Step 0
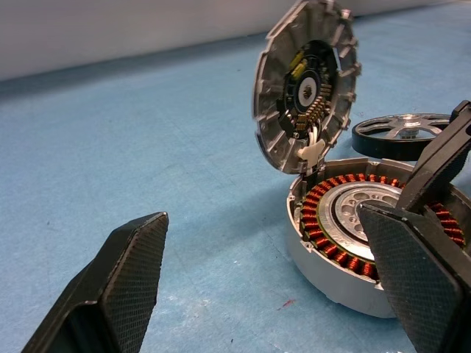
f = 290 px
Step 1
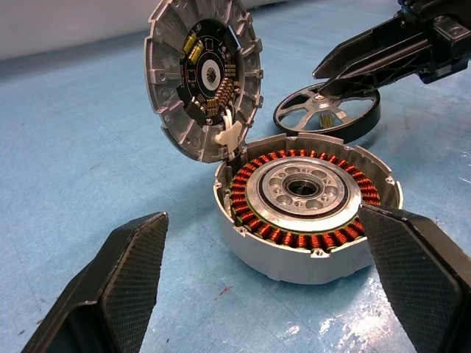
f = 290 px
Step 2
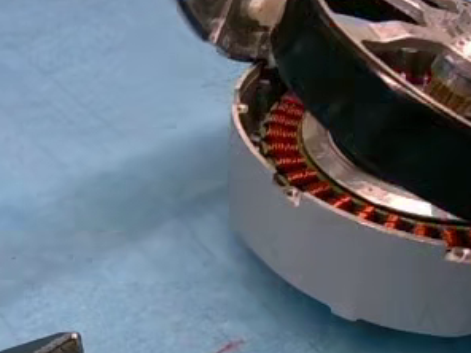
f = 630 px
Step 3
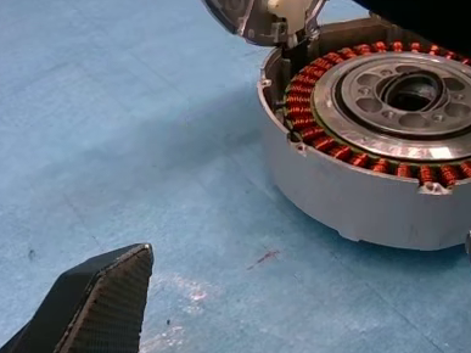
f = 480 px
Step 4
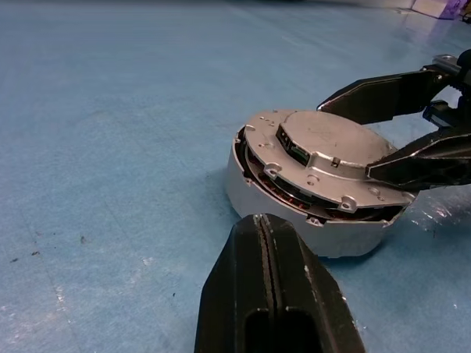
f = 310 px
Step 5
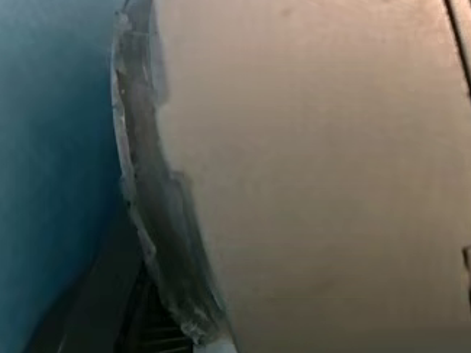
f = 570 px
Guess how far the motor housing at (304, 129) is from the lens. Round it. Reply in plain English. Estimated at 2 inches.
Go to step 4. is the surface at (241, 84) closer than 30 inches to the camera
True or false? true
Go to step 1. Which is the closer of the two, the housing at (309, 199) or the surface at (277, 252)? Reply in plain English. The closer one is the surface at (277, 252).
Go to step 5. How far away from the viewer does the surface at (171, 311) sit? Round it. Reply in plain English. I'd say 3 inches.
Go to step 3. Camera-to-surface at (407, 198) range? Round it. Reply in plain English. The camera is 4 inches from the surface at (407, 198).
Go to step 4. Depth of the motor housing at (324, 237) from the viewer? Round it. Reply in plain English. 5 inches or so.
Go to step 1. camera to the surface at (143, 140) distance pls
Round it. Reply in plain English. The surface at (143, 140) sits about 9 inches away.
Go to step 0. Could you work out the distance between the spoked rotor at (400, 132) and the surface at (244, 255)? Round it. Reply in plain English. Around 6 inches, point to point.
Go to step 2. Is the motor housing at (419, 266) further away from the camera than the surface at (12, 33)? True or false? false
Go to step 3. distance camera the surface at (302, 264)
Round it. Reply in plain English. 5 inches or so.
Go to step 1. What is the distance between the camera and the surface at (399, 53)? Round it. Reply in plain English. Maybe 7 inches.
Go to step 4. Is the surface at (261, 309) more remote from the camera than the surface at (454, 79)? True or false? false
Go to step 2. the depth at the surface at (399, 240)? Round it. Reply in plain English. 5 inches, roughly.
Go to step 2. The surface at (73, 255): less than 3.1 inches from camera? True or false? false
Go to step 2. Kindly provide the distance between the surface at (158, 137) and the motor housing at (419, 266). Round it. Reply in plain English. Roughly 4 inches in a straight line.
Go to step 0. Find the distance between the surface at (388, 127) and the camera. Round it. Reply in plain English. It's roughly 9 inches from the lens.
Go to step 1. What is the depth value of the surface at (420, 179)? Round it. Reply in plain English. About 8 inches from the camera.
